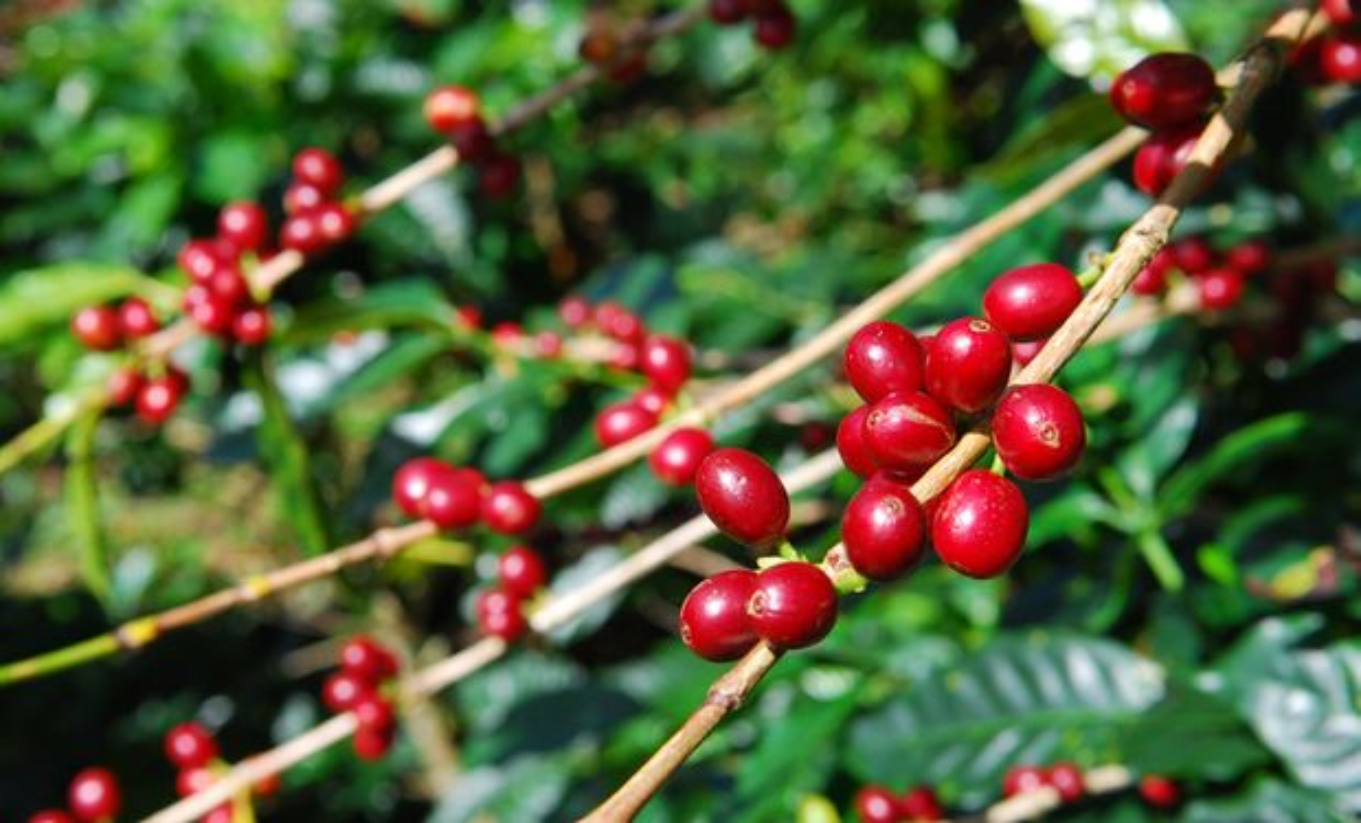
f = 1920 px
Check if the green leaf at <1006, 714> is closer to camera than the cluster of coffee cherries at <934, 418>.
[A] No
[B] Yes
A
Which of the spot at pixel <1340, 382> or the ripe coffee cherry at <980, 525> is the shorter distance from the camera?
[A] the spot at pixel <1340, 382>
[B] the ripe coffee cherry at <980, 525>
B
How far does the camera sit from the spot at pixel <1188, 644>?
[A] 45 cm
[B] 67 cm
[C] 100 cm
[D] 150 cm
A
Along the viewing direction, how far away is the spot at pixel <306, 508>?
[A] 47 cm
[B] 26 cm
A
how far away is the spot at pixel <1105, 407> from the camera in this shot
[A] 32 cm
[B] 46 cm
B
